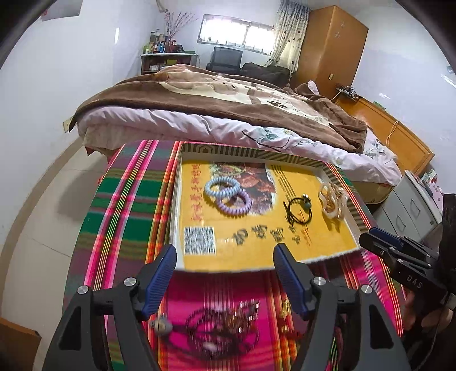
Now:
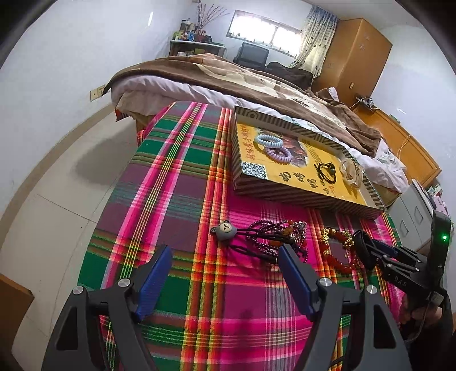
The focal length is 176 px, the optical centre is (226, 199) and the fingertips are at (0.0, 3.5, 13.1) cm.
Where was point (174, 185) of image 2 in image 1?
[113, 275]
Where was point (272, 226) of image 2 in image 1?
[212, 316]
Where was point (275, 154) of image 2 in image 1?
[229, 206]
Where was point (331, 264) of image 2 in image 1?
[291, 338]
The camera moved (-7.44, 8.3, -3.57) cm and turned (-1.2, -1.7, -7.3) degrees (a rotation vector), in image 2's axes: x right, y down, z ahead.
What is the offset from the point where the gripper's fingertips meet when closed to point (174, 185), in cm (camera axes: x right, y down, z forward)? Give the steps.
In image 1: (113, 275)
Lens distortion: too large to triangulate
Estimated depth: about 20.2 cm
Right of the camera: about -6.1 cm
Down from the camera: about -1.7 cm
From the fingertips = (right, down, depth) - fingertips = (-6.1, -1.7, 20.2) - (0.0, 3.5, 13.1) = (-6.1, -5.2, 7.1) cm
Would the fingertips close on that exact spot? no
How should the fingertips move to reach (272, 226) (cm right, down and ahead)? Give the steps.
In image 1: (212, 316)
Lens distortion: too large to triangulate
Estimated depth: about 19.2 cm
Right of the camera: about 5.2 cm
Down from the camera: about 3.0 cm
From the fingertips = (right, down, depth) - fingertips = (5.2, 3.0, 19.2) - (0.0, 3.5, 13.1) = (5.2, -0.5, 6.1) cm
Would the fingertips close on that exact spot? no
